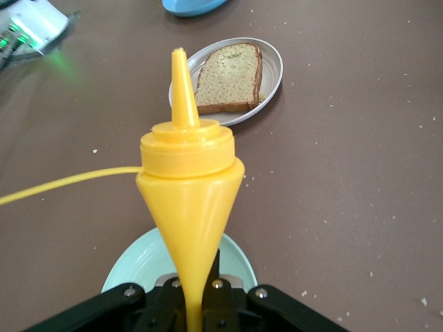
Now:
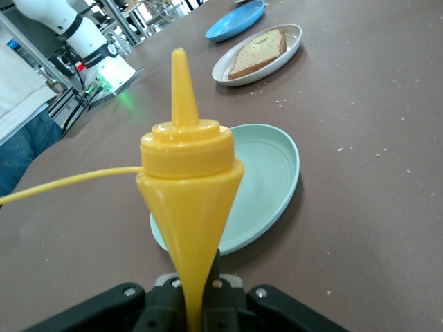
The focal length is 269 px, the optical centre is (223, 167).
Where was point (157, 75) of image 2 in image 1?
[98, 42]
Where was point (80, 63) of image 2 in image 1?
out of view
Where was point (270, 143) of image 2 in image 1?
[233, 258]
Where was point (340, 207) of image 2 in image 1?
out of view
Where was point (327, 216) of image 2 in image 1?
out of view
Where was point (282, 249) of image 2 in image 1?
out of view
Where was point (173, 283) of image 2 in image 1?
on the gripper
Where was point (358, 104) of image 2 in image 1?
[332, 224]
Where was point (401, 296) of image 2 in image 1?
out of view
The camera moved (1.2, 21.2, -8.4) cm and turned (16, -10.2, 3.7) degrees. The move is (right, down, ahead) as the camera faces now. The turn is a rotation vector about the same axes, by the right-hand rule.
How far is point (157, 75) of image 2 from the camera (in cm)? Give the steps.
Same point in image 1: (98, 42)
Lens distortion: small
With the camera's turn undone = (98, 42) rotated by (-16, 10.2, -3.7) degrees = (155, 135)
Parallax in y = 135 - 75 = 60 px
Pixels from centre = 135 - 167 = -32 px
Depth = (focal length * move down - pixels from centre * move ahead) / parallax = (269 * 21.2 - (-32) * (-8.4)) / 60 = (5702.8 - 268.8) / 60 = 5434 / 60 = 90.6 cm
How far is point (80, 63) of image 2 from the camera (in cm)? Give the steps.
Same point in image 1: out of view, so can't triangulate
Depth: about 100.9 cm
